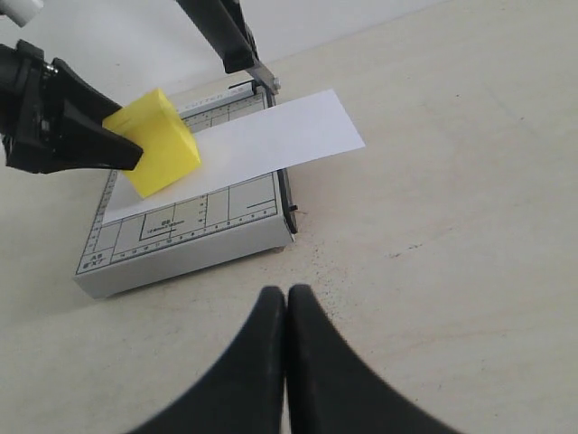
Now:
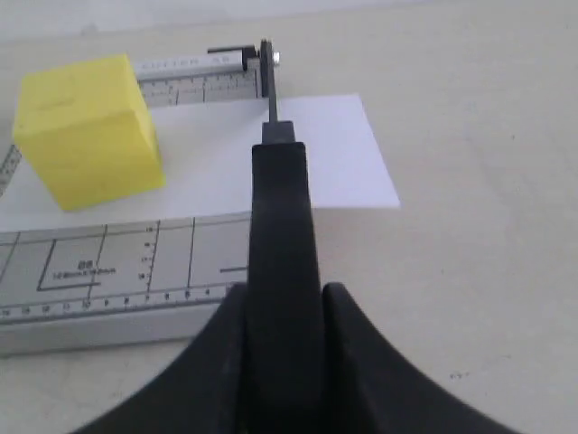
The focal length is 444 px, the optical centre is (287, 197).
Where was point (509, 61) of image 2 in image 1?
[455, 47]
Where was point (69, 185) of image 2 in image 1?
[149, 180]
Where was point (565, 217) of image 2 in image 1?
[493, 138]
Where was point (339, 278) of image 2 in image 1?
[333, 208]
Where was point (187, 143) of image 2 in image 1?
[220, 145]
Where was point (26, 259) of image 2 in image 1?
[129, 228]
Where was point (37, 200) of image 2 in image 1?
[131, 197]
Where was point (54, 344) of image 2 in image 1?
[153, 280]
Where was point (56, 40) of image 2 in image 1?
hidden
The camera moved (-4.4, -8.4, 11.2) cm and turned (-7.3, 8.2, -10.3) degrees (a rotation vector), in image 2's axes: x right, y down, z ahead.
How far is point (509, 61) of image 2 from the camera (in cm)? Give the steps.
Same point in image 1: (455, 47)
Lens distortion: small
Without the rotation = (455, 47) rotated by (7.3, -8.2, 10.3) degrees = (421, 18)
Disparity in x = 421 - 509 = -88 px
Pixels from centre = 421 - 287 = 134 px
Depth = (focal length · move right - pixels from centre · move ahead) / disparity = (444 · (-4.4) - 134 · 11.2) / (-88) = (-1953.6 - 1500.8) / (-88) = -3454.4 / (-88) = 39.3 cm
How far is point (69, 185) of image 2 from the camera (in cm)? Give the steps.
Same point in image 1: (149, 180)
Lens distortion: small
Without the rotation = (149, 180) rotated by (7.3, -8.2, 10.3) degrees = (84, 88)
Disparity in y = 88 - 185 = -97 px
Pixels from centre = 88 - 197 = -109 px
Depth = (focal length · move down - pixels from centre · move ahead) / disparity = (444 · (-8.4) - (-109) · 11.2) / (-97) = (-3729.6 - (-1220.8)) / (-97) = -2508.8 / (-97) = 25.9 cm
